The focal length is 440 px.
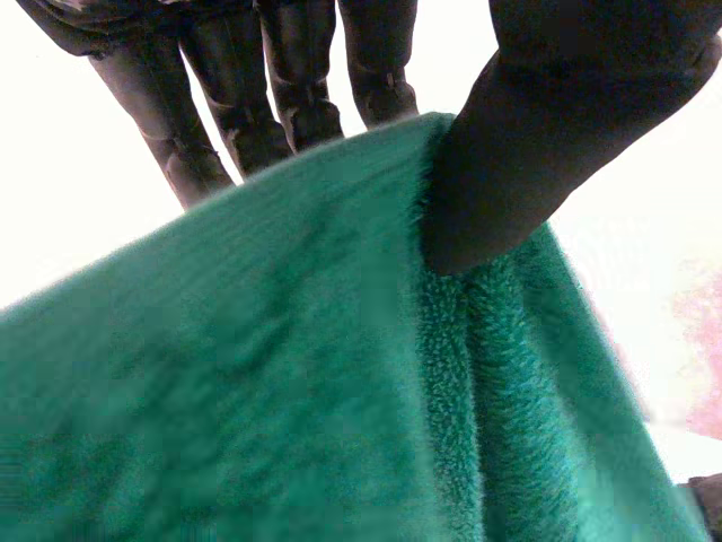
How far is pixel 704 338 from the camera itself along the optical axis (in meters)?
1.00

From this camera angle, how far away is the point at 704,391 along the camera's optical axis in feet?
3.35

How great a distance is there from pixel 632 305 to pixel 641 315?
3.5 centimetres

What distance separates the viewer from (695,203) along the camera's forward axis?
92.8 cm

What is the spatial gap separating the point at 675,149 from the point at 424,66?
0.54 metres

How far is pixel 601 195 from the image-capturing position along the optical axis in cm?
91.5

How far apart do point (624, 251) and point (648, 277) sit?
8.5 cm

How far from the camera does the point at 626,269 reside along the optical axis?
952mm

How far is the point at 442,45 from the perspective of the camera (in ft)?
2.83

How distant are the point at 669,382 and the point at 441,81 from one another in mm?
848

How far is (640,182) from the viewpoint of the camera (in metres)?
0.91

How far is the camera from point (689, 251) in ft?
3.12

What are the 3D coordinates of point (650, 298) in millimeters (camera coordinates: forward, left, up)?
(969, -636, -53)

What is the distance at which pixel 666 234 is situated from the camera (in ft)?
3.08

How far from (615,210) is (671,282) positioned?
0.713 ft

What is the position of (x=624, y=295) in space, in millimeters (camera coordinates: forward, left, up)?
(963, -575, -45)

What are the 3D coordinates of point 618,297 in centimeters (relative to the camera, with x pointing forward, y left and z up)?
(96.4, -56.2, -5.0)

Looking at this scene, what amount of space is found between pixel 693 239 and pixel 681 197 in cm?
10.0
